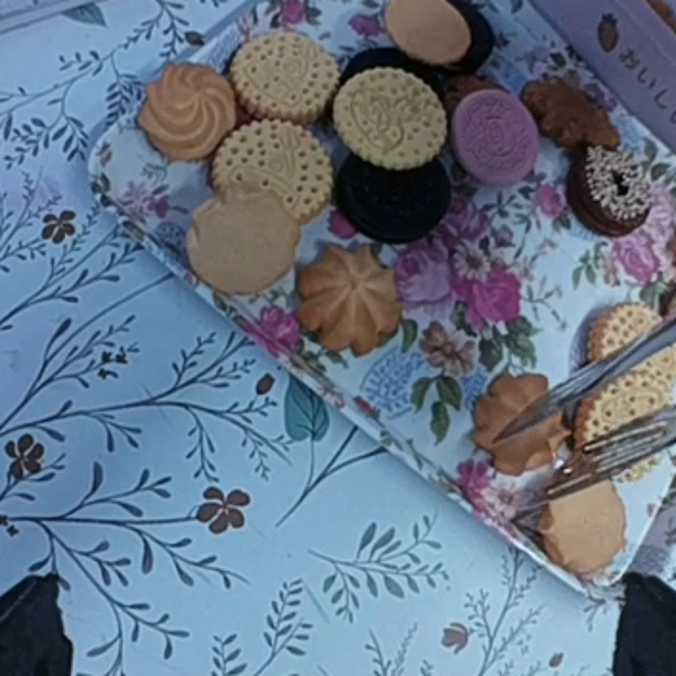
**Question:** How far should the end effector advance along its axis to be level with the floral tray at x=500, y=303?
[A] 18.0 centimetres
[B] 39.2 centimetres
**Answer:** A

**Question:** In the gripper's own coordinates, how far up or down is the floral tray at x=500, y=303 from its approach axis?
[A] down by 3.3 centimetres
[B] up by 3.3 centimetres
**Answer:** A

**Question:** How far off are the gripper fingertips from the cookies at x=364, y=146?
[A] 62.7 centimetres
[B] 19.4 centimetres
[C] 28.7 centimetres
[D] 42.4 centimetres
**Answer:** B

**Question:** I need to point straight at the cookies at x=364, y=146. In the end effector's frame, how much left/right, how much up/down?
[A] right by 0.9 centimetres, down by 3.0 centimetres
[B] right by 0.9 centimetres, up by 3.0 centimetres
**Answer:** B

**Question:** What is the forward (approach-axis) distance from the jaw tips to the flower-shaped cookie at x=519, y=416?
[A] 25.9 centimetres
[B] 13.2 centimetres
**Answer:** B

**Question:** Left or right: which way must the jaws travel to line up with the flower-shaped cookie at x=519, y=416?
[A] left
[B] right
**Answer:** B

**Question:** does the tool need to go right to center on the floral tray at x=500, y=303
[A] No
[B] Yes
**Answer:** B

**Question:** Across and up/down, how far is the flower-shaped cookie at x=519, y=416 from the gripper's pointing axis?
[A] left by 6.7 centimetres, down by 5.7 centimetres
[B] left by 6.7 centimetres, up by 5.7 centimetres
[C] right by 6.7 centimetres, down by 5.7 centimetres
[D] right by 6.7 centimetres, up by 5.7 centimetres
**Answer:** C

